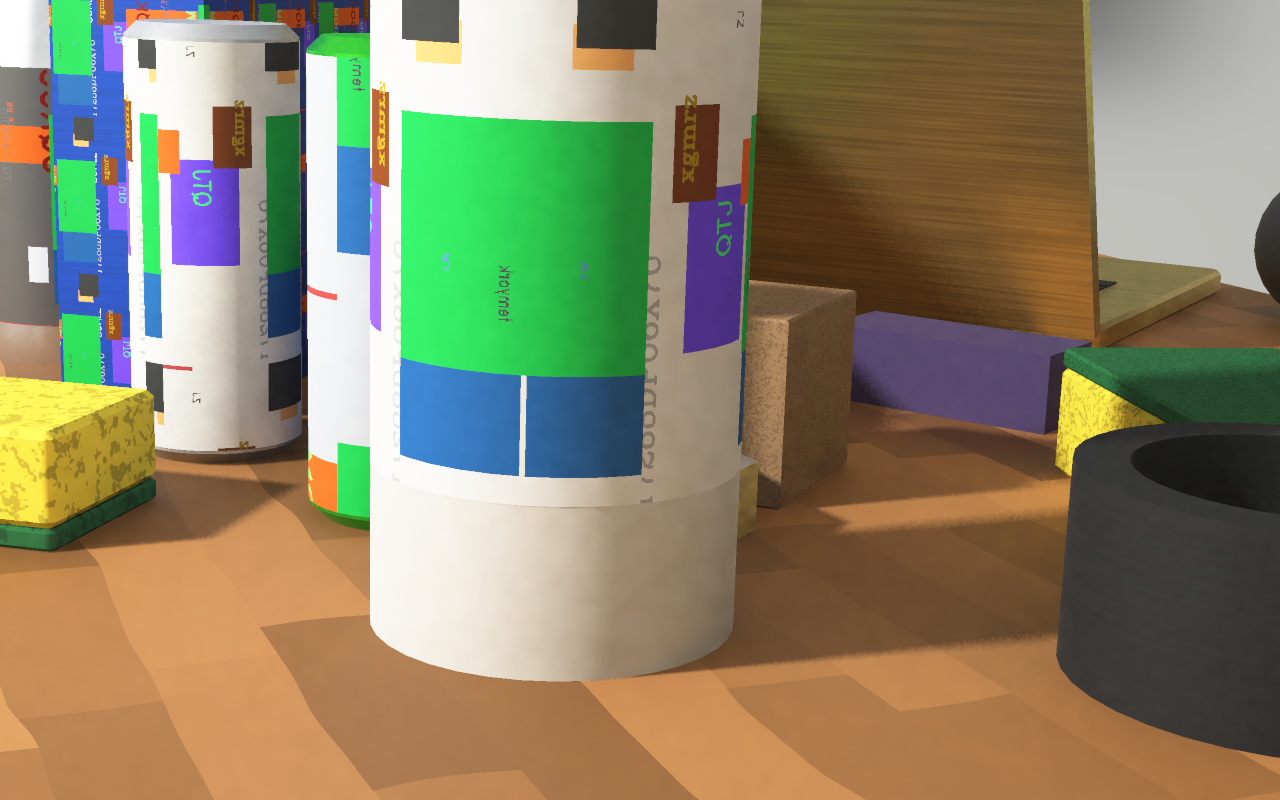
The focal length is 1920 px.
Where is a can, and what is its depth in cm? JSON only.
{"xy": [215, 234], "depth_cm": 57.6}
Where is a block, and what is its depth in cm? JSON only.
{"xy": [960, 370], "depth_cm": 68.4}
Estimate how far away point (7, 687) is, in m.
0.409
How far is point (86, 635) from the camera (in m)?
0.442
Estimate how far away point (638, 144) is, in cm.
40.0
